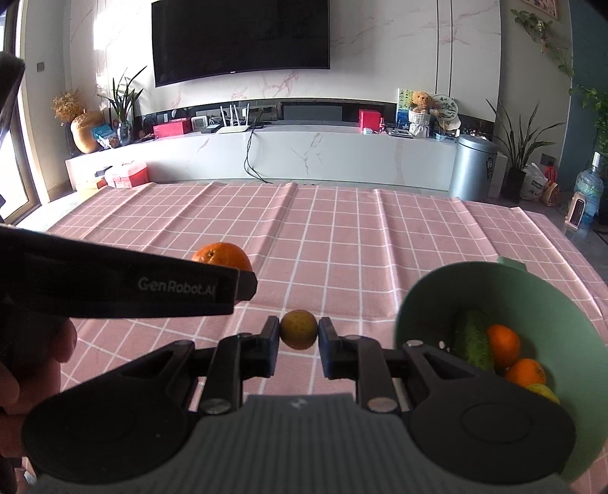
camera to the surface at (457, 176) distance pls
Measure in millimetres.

The depth is 1401 millimetres.

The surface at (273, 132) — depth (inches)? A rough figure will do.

About 62 inches.

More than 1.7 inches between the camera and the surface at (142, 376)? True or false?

True.

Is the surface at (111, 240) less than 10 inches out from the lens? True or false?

False.

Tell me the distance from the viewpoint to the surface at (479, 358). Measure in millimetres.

About 167 millimetres from the camera.

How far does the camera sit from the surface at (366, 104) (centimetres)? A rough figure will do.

I'd estimate 165 centimetres.

